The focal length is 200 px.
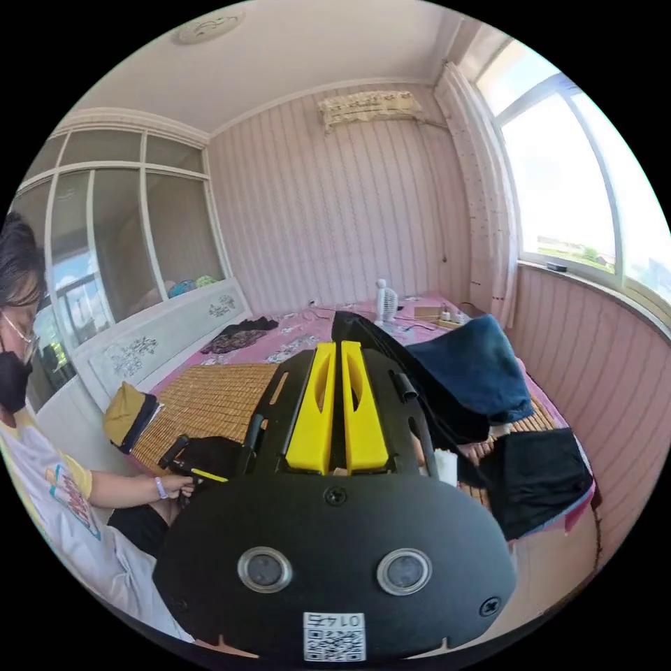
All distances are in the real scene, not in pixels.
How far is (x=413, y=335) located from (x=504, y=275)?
1.066m

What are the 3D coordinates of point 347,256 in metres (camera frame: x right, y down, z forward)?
(0.103, -0.944, 2.055)

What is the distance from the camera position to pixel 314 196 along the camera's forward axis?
1785mm

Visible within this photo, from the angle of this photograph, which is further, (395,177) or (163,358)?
(395,177)

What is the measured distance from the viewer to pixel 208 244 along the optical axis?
2020 millimetres

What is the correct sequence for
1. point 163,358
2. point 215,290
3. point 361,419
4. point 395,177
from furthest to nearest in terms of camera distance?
point 215,290, point 395,177, point 163,358, point 361,419

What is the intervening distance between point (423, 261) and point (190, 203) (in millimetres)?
3052

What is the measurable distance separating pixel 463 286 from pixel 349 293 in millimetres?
1375

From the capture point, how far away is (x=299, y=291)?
2296 millimetres

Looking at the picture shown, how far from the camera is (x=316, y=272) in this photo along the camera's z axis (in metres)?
2.178

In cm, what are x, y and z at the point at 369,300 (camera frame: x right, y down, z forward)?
(35.7, -45.6, 216.3)

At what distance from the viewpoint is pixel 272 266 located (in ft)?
7.220

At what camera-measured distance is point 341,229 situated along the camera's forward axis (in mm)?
1931

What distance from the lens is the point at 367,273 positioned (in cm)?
210.8

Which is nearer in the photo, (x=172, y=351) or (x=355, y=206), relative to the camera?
(x=172, y=351)

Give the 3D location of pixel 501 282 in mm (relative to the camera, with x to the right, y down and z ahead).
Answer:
(1423, -516, 1303)

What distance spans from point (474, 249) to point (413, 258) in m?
0.702

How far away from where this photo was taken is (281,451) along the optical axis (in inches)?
2.35

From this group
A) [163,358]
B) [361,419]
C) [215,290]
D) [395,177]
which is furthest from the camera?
[215,290]

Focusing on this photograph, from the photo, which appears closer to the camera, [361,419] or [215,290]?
[361,419]

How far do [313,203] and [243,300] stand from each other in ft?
4.880

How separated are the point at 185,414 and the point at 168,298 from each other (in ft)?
3.913

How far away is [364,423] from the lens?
0.069 metres
